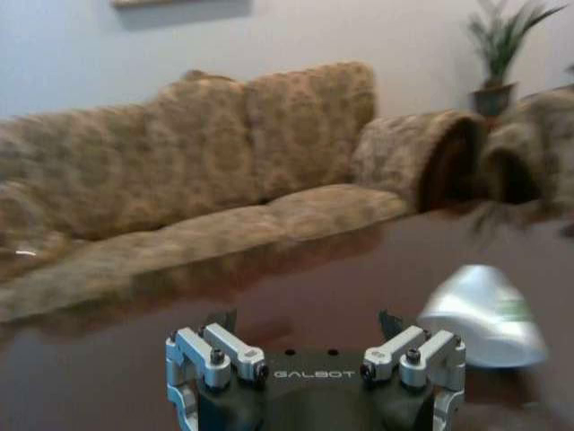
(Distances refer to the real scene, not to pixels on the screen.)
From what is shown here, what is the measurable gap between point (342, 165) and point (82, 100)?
150.8 cm

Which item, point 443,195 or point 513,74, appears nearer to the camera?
point 443,195

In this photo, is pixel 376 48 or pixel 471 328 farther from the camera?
pixel 376 48

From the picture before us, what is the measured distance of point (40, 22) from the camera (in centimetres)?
157.2

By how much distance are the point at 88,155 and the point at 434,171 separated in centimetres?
159.5

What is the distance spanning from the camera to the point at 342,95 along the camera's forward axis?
1633 millimetres

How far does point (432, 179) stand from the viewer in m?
1.147

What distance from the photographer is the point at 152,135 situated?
4.945 feet

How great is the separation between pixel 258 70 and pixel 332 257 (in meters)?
1.486

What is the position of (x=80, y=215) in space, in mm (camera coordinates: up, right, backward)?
(13, -1020, -1402)

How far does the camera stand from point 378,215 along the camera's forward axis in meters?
1.082

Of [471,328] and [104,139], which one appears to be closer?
[471,328]

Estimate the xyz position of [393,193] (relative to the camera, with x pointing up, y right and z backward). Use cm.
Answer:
(8.1, 42.4, -120.1)

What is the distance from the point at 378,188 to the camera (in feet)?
4.401

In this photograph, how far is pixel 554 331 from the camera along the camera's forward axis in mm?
306

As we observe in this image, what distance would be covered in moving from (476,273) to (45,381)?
56.4cm

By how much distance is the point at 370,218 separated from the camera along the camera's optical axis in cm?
107.3

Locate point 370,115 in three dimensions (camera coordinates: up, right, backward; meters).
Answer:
(0.450, 0.463, -1.677)

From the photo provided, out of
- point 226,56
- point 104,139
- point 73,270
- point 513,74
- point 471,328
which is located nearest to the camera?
point 471,328

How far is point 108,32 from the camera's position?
164.4 cm

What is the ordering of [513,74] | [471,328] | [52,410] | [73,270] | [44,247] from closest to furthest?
[471,328] < [52,410] < [73,270] < [44,247] < [513,74]

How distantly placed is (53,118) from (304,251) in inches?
58.81

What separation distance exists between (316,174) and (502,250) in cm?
116.1
